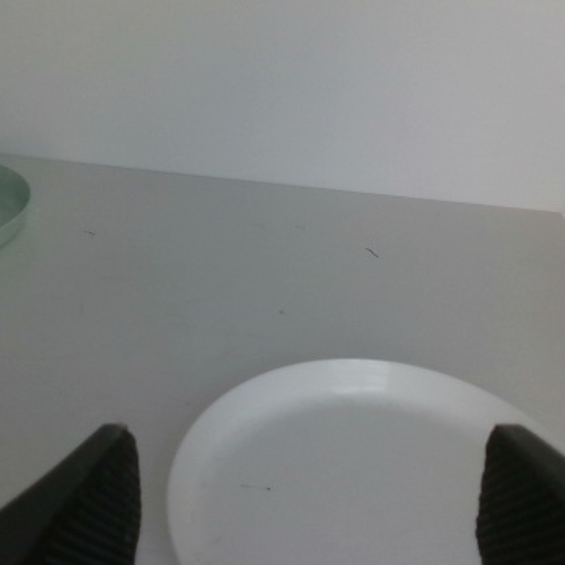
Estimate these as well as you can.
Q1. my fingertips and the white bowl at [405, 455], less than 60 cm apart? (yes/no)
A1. yes

